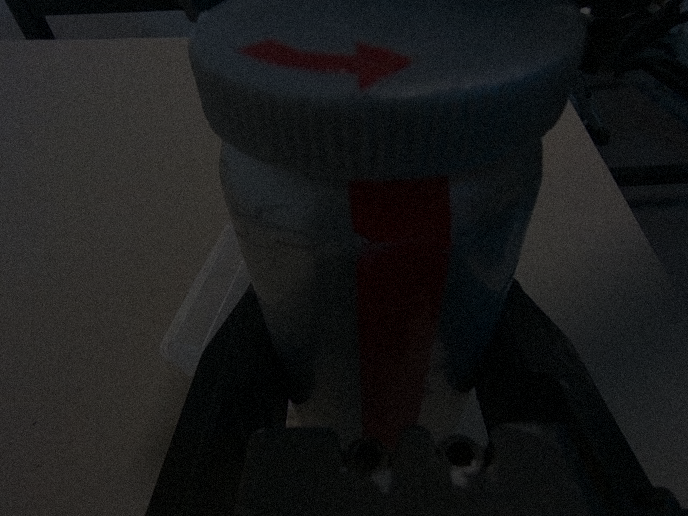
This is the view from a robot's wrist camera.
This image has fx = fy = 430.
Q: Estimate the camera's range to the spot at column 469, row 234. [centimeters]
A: 5.8 cm.
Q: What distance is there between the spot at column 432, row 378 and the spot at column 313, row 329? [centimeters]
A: 2.6 cm.
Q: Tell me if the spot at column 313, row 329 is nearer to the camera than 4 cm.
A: Nope.
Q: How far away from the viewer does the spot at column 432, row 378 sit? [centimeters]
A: 7.9 cm.
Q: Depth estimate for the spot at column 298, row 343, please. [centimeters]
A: 7.6 cm.
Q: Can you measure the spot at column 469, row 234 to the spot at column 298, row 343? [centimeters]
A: 3.6 cm.
